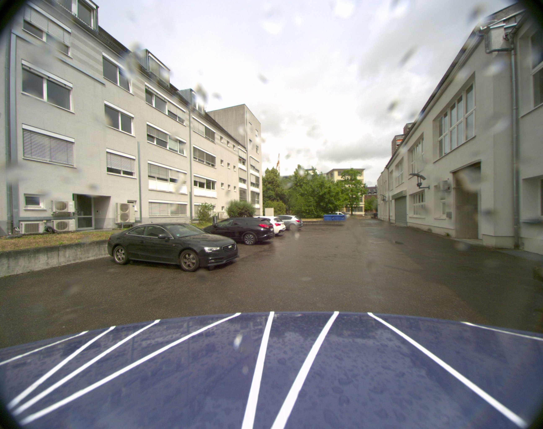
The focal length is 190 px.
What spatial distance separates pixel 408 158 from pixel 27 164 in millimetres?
26608

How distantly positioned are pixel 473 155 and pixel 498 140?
4.33 ft

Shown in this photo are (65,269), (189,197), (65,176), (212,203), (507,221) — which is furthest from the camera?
(212,203)

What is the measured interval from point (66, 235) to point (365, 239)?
1615 centimetres

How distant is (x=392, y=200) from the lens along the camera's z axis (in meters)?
28.6

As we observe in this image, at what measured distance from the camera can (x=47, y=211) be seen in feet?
31.6

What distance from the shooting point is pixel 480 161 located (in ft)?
25.3

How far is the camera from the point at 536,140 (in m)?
6.03

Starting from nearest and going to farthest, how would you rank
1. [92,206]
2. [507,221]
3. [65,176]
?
[507,221] < [65,176] < [92,206]

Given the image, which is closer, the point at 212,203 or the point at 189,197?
the point at 189,197

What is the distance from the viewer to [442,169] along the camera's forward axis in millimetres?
11249

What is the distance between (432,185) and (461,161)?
4054 millimetres

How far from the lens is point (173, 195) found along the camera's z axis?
17309 mm

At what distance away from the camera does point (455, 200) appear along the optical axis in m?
9.94

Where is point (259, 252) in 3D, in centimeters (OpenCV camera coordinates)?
(-59, 165, 891)

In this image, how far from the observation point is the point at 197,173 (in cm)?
2029

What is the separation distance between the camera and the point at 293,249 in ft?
28.9

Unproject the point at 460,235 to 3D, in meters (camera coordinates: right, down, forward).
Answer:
(9.67, 0.99, 9.80)

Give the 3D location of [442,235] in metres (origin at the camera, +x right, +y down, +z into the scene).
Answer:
(10.14, 1.10, 11.36)

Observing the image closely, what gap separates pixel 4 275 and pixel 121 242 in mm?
2570

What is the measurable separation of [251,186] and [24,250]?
29.1 m

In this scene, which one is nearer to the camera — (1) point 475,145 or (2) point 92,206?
(1) point 475,145

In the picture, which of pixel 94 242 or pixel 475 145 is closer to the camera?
pixel 94 242
